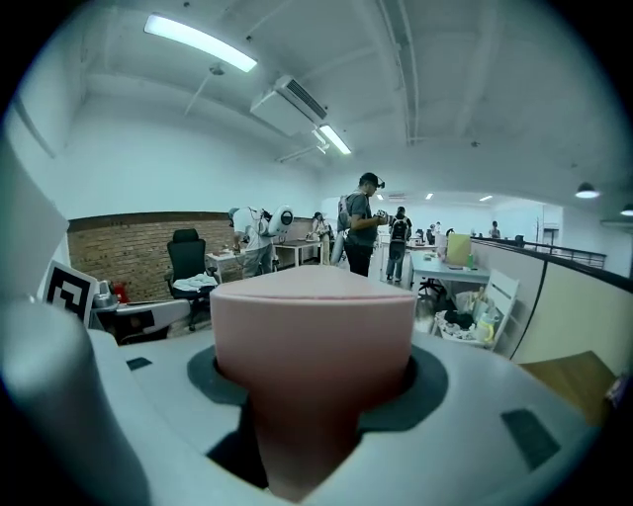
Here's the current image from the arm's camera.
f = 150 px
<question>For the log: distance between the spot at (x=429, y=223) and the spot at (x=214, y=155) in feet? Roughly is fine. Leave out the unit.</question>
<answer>22</answer>
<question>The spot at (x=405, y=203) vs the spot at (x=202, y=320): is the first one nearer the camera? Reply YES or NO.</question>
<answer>NO</answer>
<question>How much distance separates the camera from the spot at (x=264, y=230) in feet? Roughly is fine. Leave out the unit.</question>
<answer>6</answer>
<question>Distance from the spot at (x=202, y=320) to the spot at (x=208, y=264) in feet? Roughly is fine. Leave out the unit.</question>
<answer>3</answer>
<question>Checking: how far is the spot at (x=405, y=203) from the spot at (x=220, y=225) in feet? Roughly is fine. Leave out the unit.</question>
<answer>20</answer>
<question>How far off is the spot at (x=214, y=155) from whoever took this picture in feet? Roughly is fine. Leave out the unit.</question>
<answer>7</answer>
